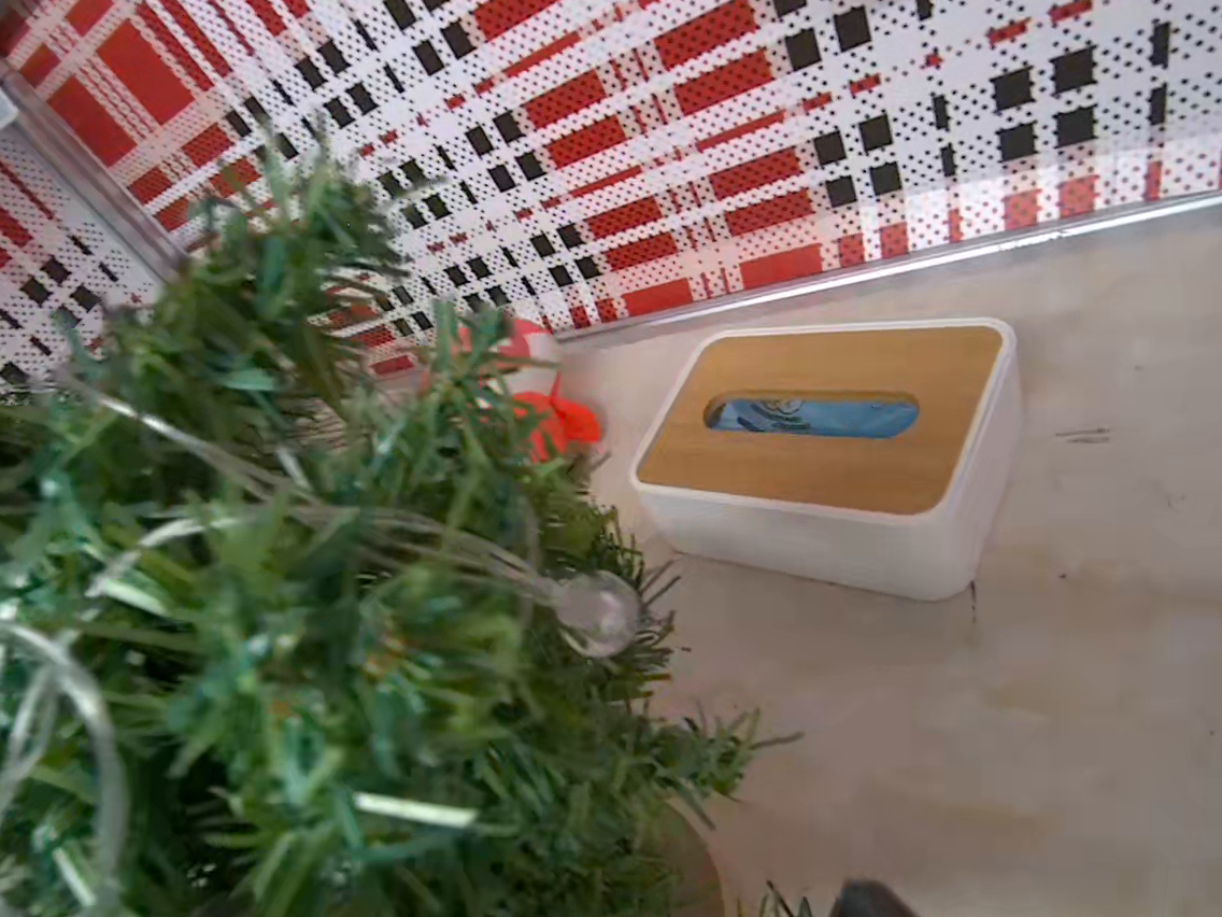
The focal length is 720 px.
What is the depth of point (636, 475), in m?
0.431
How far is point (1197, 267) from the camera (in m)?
0.388
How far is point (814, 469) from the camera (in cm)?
36.6
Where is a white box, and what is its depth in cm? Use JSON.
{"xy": [865, 513], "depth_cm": 33.6}
